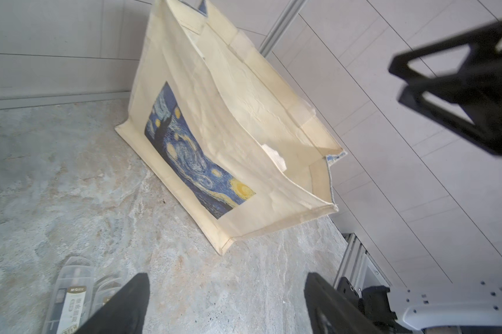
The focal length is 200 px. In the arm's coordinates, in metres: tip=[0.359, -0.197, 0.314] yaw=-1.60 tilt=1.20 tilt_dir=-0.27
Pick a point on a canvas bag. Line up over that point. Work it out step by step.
Canvas bag: at (220, 126)
Spot straight below the gripper: (128, 314)
Offset right in the image ≈ 0.022 m
Offset up in the image ≈ 0.171 m
Image right, in the arm's axes = (cos(yaw), sin(yaw)) = (cos(-1.60), sin(-1.60)) = (-0.029, -1.000)
Image up, in the arm's axes = (-sin(yaw), cos(yaw)) = (1.000, -0.029)
Move = offset right × image right + offset up × image up = 0.022 × (-0.029, -1.000) + 0.171 × (1.000, -0.029) = (0.170, -0.027) m
Goal = tip + move = (0.359, -0.197) + (0.170, -0.027) = (0.529, -0.224) m
Length of the move = √(0.170² + (-0.027)²) = 0.172 m
Lined up already (within 0.02 m)? 0.172 ≥ 0.02, so no
